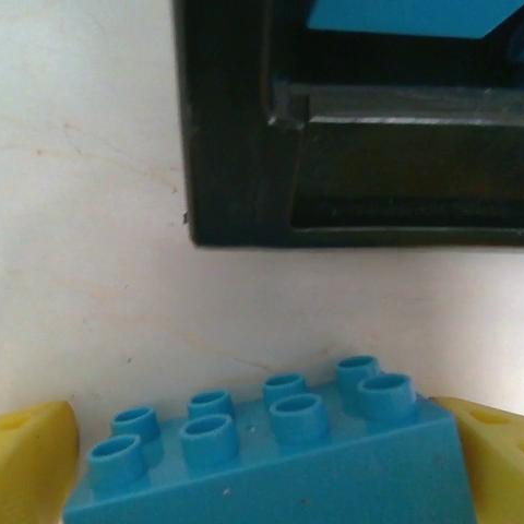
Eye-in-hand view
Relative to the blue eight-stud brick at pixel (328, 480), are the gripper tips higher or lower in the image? higher
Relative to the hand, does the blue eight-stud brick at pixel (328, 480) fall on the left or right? right
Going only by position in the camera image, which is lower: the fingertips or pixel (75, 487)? pixel (75, 487)
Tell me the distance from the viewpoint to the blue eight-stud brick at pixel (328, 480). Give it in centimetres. 6.6
